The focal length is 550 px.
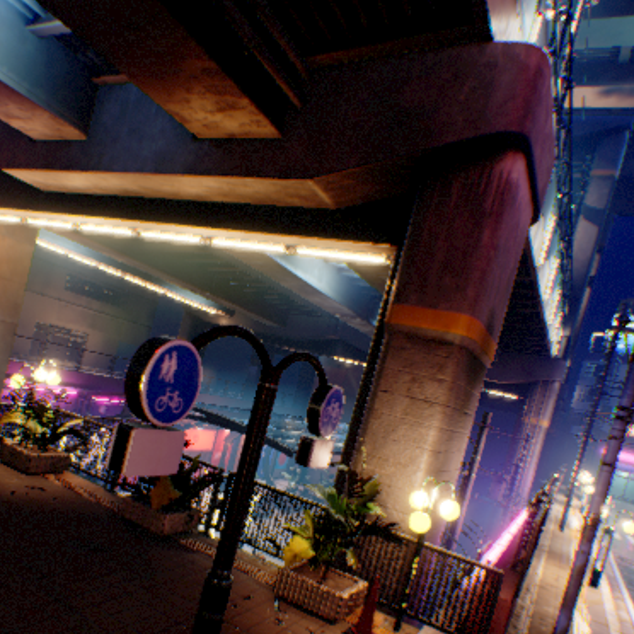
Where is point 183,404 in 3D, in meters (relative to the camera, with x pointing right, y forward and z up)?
(-0.87, 3.39, -0.57)

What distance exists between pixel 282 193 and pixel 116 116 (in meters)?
4.74

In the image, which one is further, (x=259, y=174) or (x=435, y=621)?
(x=259, y=174)

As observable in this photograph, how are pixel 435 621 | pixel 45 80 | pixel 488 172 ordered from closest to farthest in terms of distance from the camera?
pixel 435 621 < pixel 488 172 < pixel 45 80

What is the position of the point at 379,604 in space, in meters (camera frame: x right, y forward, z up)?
(1.07, 8.91, -4.96)

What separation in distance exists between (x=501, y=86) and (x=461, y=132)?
0.84 meters

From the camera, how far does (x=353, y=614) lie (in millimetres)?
7639

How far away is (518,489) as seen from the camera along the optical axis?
122 ft

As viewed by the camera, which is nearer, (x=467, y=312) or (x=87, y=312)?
(x=467, y=312)

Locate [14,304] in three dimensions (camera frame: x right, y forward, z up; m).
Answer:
(-11.65, 20.06, 0.46)

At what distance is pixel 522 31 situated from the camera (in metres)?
11.5

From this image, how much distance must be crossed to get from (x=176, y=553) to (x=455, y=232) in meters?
7.05

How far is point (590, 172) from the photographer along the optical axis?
4075 cm

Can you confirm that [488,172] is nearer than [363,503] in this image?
No

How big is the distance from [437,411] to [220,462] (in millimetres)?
33382

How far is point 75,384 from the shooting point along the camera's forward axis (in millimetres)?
28258

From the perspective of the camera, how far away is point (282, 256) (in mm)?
22459

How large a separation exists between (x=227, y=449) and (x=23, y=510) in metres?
32.8

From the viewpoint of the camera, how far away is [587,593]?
13698mm

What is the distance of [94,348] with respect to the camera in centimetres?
5502

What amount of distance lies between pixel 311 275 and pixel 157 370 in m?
21.9

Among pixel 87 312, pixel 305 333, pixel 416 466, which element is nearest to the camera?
pixel 416 466

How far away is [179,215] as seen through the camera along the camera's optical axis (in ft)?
44.7
